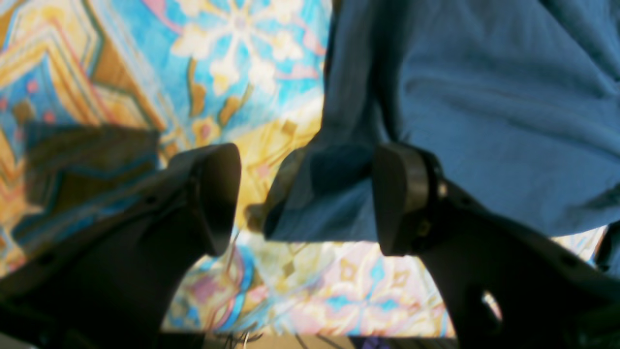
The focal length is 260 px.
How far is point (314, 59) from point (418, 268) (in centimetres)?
15.6

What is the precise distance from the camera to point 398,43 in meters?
0.142

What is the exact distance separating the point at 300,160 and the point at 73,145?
95 mm

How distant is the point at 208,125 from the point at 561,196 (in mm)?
248

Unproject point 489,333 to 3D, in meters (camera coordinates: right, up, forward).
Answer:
(0.045, -0.040, 0.066)

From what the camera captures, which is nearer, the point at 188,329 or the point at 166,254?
the point at 166,254

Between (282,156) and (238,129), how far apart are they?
26 millimetres

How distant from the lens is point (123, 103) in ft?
0.351

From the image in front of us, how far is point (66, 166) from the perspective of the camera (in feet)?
0.340

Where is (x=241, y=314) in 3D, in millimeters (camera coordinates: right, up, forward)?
(-40, -75, 142)

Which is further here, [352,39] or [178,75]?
[352,39]

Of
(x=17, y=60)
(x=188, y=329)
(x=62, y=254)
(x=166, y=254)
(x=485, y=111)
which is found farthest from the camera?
(x=485, y=111)

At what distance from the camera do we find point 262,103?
0.127 m

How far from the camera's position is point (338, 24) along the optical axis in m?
0.134

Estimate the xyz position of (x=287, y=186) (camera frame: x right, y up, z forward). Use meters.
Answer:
(-0.015, -0.005, 0.139)

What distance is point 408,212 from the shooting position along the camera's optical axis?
78mm

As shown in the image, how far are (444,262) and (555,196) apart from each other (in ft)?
0.593

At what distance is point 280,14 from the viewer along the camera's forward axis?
0.406 ft

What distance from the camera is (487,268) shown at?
64mm

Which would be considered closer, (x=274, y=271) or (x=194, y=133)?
(x=194, y=133)

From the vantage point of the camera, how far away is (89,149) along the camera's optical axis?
105 mm

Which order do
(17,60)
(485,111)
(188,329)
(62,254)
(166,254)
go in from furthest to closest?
(485,111), (188,329), (17,60), (166,254), (62,254)
